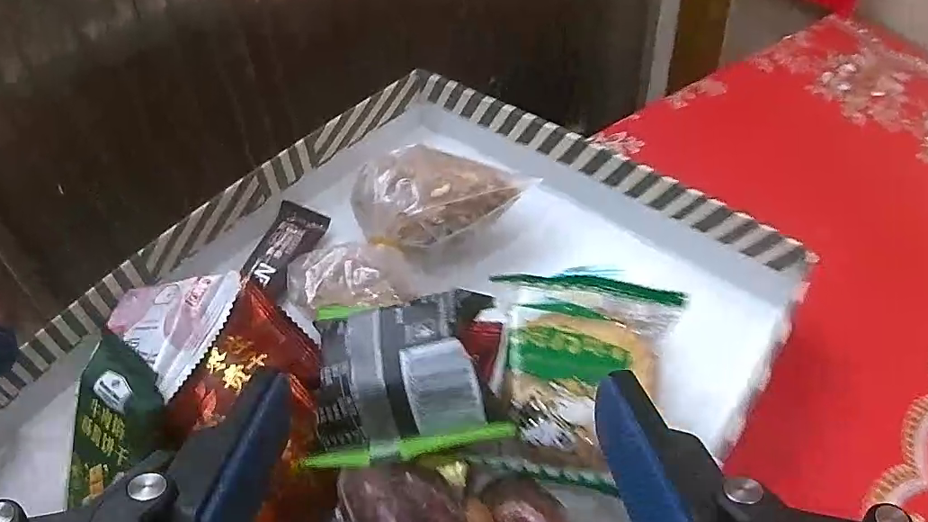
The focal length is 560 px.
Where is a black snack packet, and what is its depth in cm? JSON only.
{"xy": [401, 374], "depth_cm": 14.8}
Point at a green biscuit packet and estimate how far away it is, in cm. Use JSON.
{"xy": [121, 403], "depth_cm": 15.2}
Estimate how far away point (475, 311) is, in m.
0.169
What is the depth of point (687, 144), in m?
0.295
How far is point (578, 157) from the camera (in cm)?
24.6
